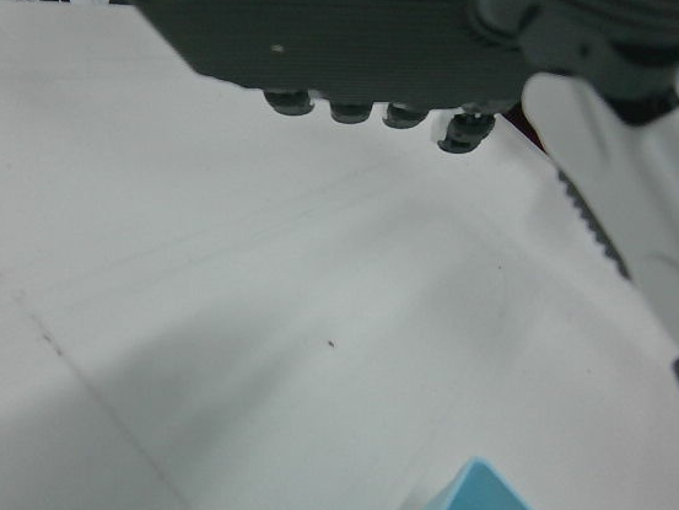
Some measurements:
The camera is separated from the spot at pixel (467, 268) by 27.5 in.
The distance from the camera to the spot at pixel (276, 41) comes out to 4.7 in.
Relative to the camera, the spot at pixel (378, 236) sits at a depth of 25.3 in.
The spot at pixel (437, 288) is at a depth of 24.9 in.
From the lens, the spot at pixel (143, 208) is about 19.1 in away.
From the lens, the spot at pixel (98, 366) is about 14.7 in away.
Looking through the camera, the spot at pixel (437, 456) is about 18.3 in away.
